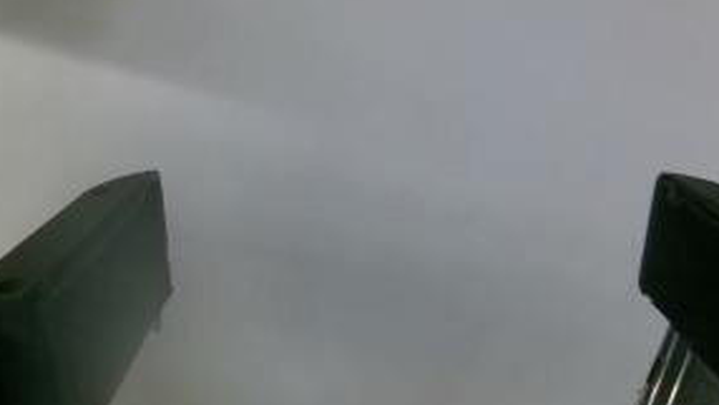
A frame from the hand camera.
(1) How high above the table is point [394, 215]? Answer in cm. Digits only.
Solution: 0.0
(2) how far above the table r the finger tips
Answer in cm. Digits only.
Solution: 16.7
